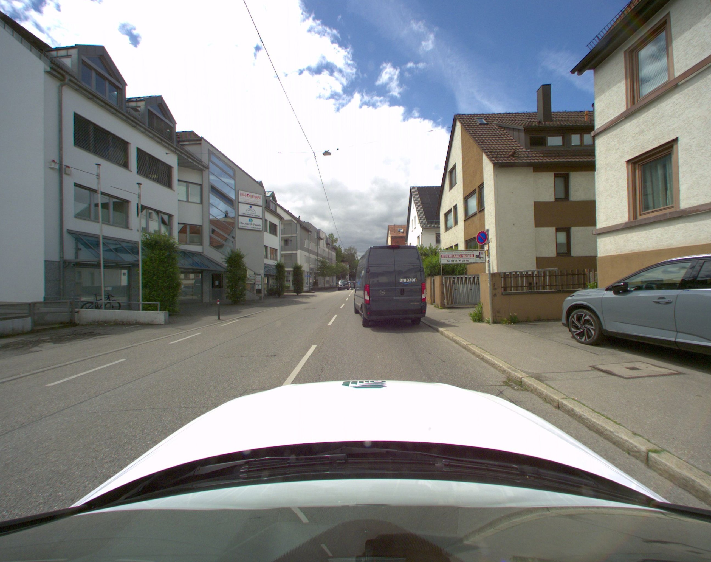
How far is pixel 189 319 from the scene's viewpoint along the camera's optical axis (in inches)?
461

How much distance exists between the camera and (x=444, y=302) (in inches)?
533

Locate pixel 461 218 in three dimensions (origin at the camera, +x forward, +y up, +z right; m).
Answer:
(18.12, 4.11, 6.90)

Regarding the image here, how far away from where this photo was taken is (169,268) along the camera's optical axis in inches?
497

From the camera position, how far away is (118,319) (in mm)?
10463

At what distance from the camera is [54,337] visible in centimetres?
799

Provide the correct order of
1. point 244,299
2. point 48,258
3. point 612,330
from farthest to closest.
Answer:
point 244,299 → point 48,258 → point 612,330

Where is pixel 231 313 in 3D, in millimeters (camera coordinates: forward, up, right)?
(14042, -1759, -6821)

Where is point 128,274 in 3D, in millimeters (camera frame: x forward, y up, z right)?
(14661, 271, -12792)

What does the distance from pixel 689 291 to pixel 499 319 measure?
461 centimetres

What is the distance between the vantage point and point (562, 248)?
14956mm

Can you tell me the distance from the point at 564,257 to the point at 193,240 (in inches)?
968

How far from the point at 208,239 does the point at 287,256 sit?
1027 inches

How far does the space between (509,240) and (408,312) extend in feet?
28.3

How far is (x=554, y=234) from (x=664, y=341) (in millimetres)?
11583

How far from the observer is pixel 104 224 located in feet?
43.8

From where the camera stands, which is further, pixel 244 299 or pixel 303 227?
pixel 303 227

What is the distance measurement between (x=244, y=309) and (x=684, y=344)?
16624mm

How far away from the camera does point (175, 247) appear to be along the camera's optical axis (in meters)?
13.3

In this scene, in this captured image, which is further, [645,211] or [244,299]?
[244,299]

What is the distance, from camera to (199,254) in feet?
66.6

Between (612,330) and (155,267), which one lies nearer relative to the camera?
(612,330)

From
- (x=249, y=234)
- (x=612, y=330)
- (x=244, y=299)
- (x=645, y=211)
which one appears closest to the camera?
(x=612, y=330)
